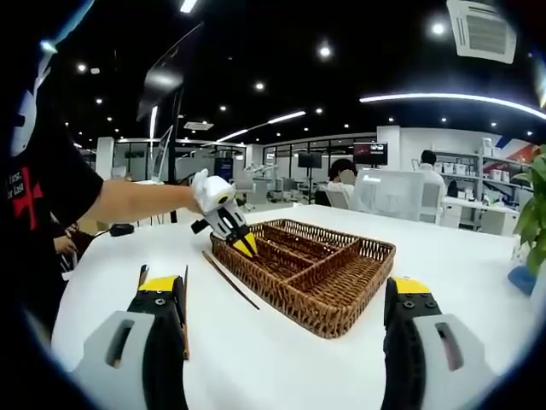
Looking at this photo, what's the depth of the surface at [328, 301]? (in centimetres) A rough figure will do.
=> Approximately 23 cm.
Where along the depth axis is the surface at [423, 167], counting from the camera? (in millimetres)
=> Approximately 1633 mm.
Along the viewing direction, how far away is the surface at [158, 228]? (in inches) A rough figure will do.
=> Approximately 21 in.
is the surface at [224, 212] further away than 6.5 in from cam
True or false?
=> True.
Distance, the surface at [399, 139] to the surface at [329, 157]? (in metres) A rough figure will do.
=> Approximately 2.32 m.
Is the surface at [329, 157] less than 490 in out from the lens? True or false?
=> True.
